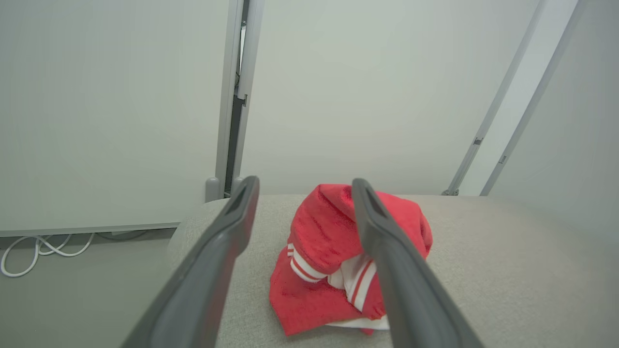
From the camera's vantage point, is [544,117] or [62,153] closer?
[62,153]

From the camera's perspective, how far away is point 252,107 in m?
0.669

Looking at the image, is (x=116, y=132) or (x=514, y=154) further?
(x=514, y=154)

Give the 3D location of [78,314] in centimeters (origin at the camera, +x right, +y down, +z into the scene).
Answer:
(-52.4, 32.8, 50.9)

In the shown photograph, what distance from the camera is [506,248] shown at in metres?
0.455

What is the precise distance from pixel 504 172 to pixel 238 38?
123.8 centimetres

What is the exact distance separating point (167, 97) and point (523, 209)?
107.2 cm

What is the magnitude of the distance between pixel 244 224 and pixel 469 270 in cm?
42.0

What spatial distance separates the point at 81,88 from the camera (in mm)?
504

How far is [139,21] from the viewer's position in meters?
0.493

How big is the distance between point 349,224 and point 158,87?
0.588 m

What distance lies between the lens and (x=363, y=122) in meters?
0.831

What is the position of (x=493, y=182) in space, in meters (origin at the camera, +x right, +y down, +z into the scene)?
(0.894, 0.052, 1.109)

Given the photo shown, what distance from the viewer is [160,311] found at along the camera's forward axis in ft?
0.182

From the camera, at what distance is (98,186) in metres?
0.605

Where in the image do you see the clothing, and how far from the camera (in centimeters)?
(319, 252), 20.8 centimeters

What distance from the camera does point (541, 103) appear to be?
922 mm

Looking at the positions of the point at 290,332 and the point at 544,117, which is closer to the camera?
the point at 290,332
